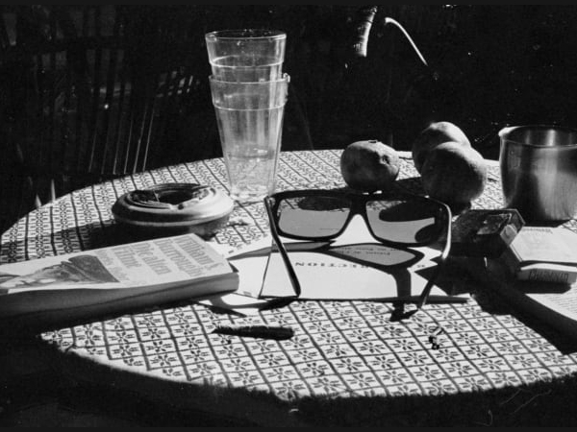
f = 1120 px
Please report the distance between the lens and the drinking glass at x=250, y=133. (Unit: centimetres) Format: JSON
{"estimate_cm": 103.1}
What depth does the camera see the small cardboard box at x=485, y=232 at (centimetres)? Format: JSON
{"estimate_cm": 87.4}
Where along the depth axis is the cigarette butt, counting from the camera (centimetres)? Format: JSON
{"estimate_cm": 77.1}
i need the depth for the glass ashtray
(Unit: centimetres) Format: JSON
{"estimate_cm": 91.9}
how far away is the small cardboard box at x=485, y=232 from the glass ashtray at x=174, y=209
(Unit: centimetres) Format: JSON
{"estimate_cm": 25.2}
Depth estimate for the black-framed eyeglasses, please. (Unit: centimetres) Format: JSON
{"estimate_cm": 94.0}
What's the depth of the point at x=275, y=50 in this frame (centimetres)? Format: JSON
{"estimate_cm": 103.9}
